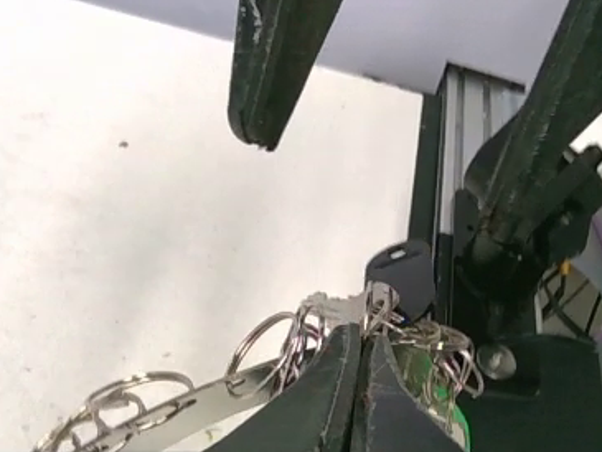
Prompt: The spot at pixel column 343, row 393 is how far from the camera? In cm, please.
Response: 10.1 centimetres

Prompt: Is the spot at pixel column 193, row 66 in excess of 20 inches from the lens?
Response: yep

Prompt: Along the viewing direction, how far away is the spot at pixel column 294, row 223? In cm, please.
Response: 51.9 centimetres

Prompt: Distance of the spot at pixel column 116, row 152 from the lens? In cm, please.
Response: 54.3 centimetres

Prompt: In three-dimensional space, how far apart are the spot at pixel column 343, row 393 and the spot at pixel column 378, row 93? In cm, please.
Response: 58.9 centimetres

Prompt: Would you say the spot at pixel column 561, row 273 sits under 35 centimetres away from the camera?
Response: nope

